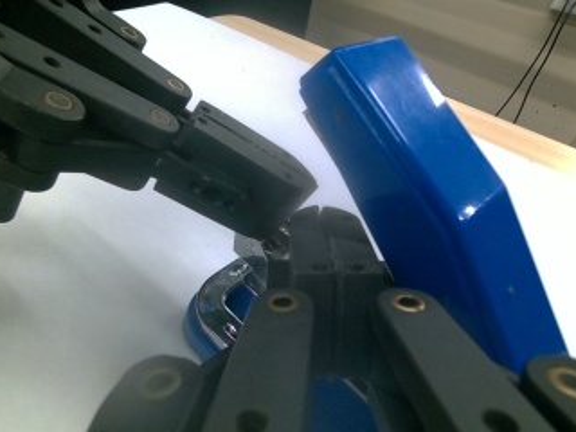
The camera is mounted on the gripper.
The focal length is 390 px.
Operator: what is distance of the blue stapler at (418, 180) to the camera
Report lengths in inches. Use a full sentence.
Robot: Measured from the camera, the blue stapler at (418, 180) is 2.6 inches away.
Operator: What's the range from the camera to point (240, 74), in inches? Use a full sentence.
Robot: Point (240, 74) has a depth from the camera of 12.0 inches.
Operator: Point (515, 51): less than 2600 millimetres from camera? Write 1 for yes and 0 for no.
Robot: 1
